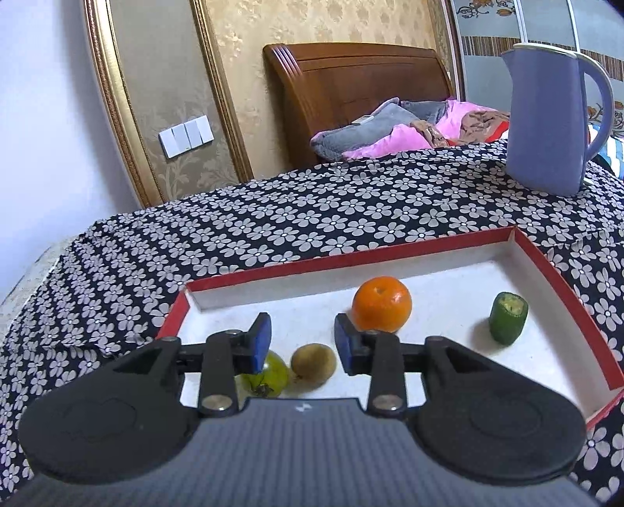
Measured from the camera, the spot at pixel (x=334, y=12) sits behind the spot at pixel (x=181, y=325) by 0.894 m.
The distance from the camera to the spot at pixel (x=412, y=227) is 0.316 m.
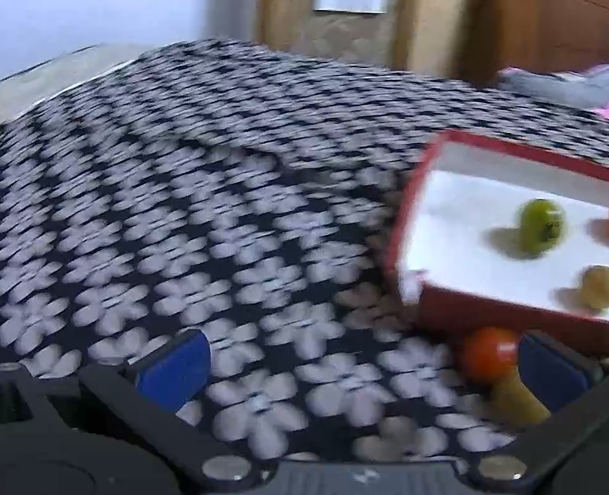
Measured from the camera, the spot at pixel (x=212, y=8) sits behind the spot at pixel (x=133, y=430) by 0.831 m.
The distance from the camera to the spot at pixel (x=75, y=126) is 0.397 m.
